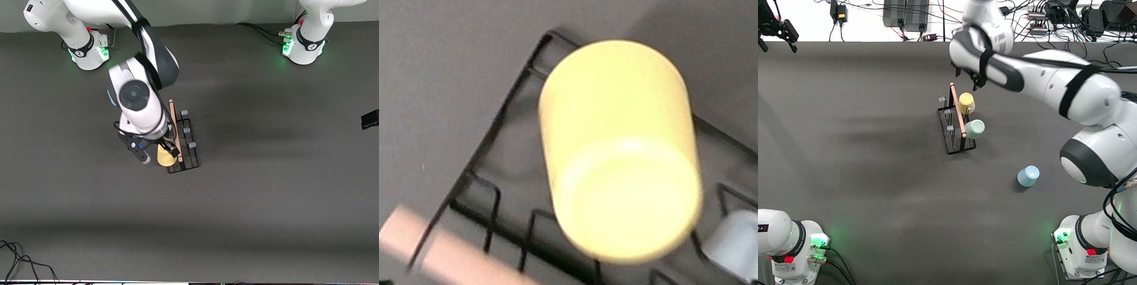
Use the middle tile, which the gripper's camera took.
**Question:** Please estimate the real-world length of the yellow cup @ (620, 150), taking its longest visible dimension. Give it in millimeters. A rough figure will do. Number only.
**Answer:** 95

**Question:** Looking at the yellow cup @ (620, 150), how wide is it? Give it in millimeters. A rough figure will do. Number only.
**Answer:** 60

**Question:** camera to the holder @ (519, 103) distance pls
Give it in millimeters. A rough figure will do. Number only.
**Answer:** 376

